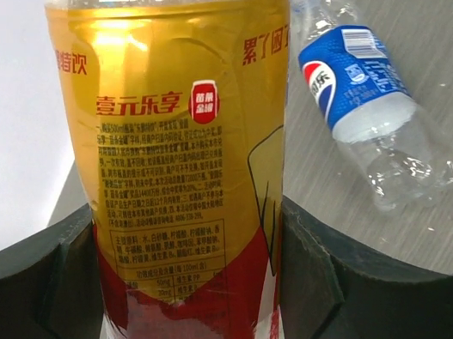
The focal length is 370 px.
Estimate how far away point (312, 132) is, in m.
0.336
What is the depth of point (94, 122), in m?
0.091
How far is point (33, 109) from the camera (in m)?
0.614
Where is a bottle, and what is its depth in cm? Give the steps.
Pixel: (389, 139)
Opposite edges: (324, 115), (395, 70)
Apparent span = sqrt((395 - 324)**2 + (115 - 70)**2) = 84 px
Actual span ~ 5.7 cm
Distance from the camera = focal length * actual span / apparent span = 370 * 5.7 / 84 = 25.1 cm
